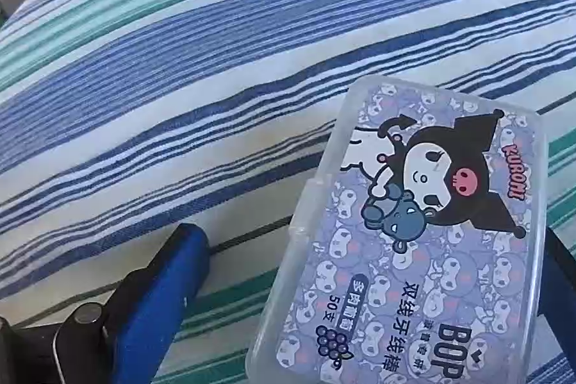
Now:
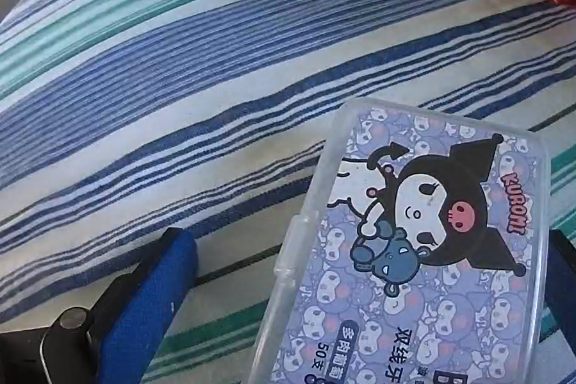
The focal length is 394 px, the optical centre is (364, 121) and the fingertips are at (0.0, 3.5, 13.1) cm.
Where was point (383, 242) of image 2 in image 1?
[392, 203]
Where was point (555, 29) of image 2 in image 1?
[556, 24]
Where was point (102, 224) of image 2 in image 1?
[117, 197]
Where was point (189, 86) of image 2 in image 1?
[205, 69]
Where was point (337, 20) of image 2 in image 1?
[348, 11]
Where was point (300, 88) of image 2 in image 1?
[312, 72]
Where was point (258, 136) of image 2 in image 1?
[272, 116]
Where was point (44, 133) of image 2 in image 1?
[60, 112]
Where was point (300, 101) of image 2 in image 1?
[313, 84]
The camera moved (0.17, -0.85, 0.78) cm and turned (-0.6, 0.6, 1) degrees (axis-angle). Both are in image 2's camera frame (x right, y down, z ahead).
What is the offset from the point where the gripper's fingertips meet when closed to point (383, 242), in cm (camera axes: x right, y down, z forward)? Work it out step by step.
In image 1: (392, 203)
Lens distortion: small
Corrected for the turn = (392, 203) rotated by (0.6, -0.6, -1) degrees = (389, 198)
Disparity in y = 198 - 242 = -44 px
Pixels from centre = 198 - 121 = 77 px
Depth = (focal length × move down - pixels from centre × move ahead) / disparity = (394 × (-0.85) - 77 × 0.78) / (-44) = (-334.9 - 60.06) / (-44) = -394.96 / (-44) = 9.0 cm
Right of the camera ≈ 0.5 cm
Down from the camera ≈ 2.9 cm
From the fingertips = (right, down, depth) - fingertips = (0.5, 2.9, 9.0) - (0.0, 3.5, 13.1) = (0.5, -0.6, -4.1) cm
If I closed now, would that point be between the fingertips? maybe
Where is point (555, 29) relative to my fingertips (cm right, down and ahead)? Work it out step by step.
In image 1: (556, 24)
Lens distortion: too large to triangulate
Depth ≈ 17.3 cm
Right of the camera ≈ 9.4 cm
Down from the camera ≈ -4.5 cm
From the fingertips = (right, down, depth) - fingertips = (9.4, -4.5, 17.3) - (0.0, 3.5, 13.1) = (9.4, -8.0, 4.2) cm
If I closed now, would that point be between the fingertips? no
